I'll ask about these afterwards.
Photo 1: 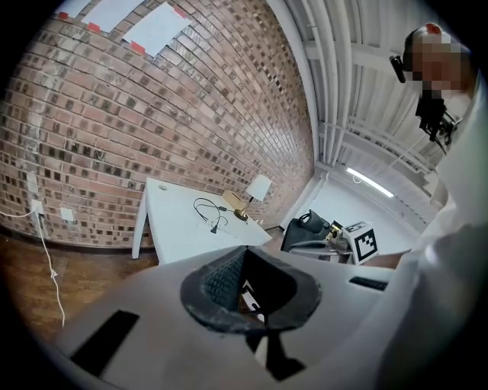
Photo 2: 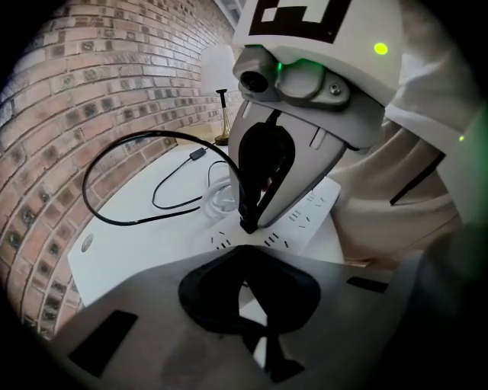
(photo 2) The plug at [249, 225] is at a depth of 0.119 m.
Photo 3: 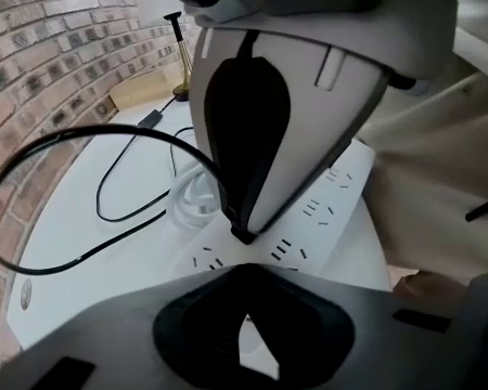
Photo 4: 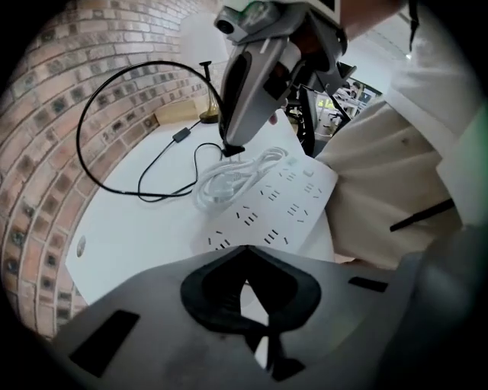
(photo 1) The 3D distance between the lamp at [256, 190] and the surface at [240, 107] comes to 0.645 m.
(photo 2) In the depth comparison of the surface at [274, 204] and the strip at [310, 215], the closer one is the surface at [274, 204].
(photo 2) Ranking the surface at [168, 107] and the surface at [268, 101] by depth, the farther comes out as the surface at [168, 107].
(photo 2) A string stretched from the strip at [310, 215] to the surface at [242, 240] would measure 0.088 m.
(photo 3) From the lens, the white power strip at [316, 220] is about 0.123 m away.
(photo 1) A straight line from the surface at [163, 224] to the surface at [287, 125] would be 1.515 m long.
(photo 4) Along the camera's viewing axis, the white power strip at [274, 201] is 0.138 m out.
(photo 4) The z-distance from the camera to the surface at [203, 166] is 0.235 m.
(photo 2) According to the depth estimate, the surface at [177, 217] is 0.187 m from the camera.
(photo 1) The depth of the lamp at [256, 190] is 0.847 m.
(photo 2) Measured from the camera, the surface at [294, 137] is 0.088 m away.
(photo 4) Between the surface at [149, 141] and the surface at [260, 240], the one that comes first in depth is the surface at [260, 240].
